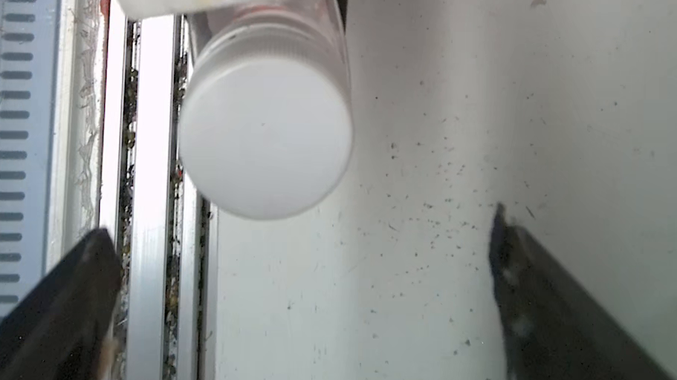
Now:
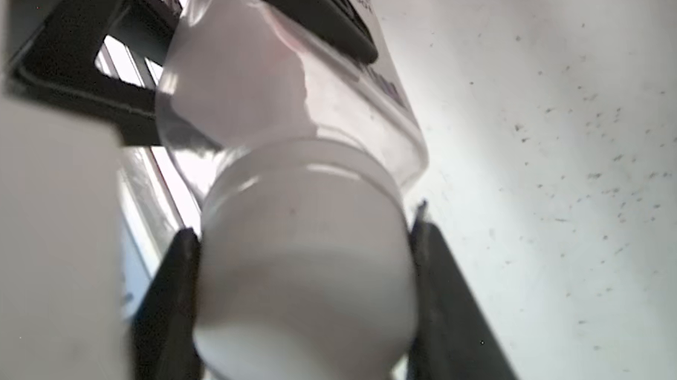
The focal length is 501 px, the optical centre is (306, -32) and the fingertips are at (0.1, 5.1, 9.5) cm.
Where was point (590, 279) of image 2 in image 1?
[394, 280]
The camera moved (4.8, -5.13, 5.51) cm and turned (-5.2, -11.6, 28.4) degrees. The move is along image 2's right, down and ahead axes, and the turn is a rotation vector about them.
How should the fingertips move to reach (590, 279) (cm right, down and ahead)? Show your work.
Same point in image 1: (394, 280)
Lens distortion: small
Corrected for the turn = (394, 280) rotated by (5.2, 11.6, -28.4) degrees = (630, 139)
Parallax in y = 139 - 279 = -140 px
Pixels from centre = 139 - (-32) = 171 px
Depth = (focal length × move down - pixels from centre × move ahead) / parallax = (501 × (-5.13) - 171 × 5.51) / (-140) = (-2570.13 - 942.21) / (-140) = -3512.34 / (-140) = 25.1 cm
Right of the camera ≈ 14.2 cm
Down from the camera ≈ 14.6 cm
Offset = (right, down, depth) - fingertips = (14.2, 14.6, 25.1) - (0.1, 5.1, 9.5) = (14.1, 9.5, 15.6) cm
Would closing now pinch that exact spot? no
